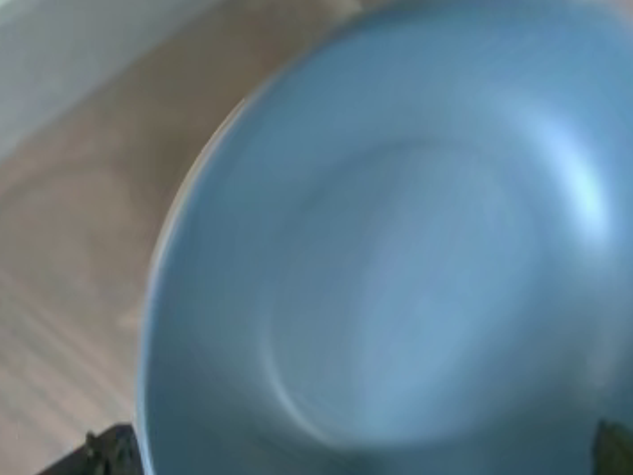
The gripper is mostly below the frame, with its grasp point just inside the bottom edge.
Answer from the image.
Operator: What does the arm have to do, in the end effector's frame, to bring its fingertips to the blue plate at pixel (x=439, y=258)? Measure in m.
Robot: Right 0.031 m, then down 0.022 m, then forward 0.119 m.
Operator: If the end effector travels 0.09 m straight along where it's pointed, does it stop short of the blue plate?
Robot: Yes.
